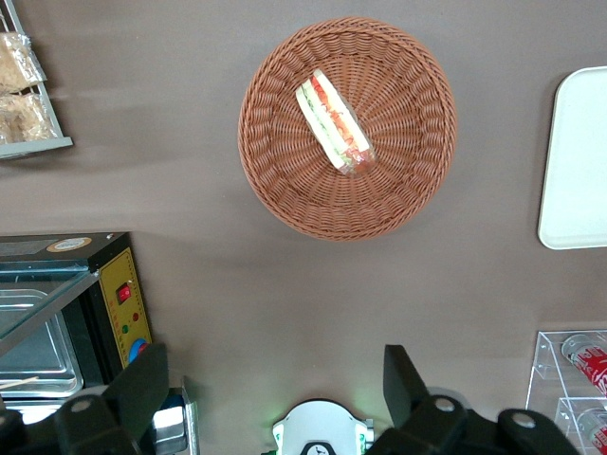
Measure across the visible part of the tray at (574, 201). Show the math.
Actual size: about 26.1 cm
Edge pixels: (572, 74), (572, 247)
Apparent size = 247 - 74 = 173 px
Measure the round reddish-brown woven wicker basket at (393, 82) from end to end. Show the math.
Actual size: about 29.1 cm
Edge pixels: (268, 208), (426, 50)
Apparent size = sqrt((426 - 268)^2 + (208 - 50)^2) = 223 px
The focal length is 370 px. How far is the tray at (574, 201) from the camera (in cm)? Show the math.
Depth = focal length * actual size / apparent size = 370 * 26.1 / 173 = 55.8 cm
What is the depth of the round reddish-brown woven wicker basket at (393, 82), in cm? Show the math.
Depth = focal length * actual size / apparent size = 370 * 29.1 / 223 = 48.3 cm
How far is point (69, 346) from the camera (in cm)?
54.4
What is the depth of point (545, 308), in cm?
62.6
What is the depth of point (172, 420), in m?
0.682
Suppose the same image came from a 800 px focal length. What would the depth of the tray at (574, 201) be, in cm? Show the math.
Depth = focal length * actual size / apparent size = 800 * 26.1 / 173 = 120.7 cm
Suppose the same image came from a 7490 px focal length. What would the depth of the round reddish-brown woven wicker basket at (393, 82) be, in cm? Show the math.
Depth = focal length * actual size / apparent size = 7490 * 29.1 / 223 = 977.4 cm
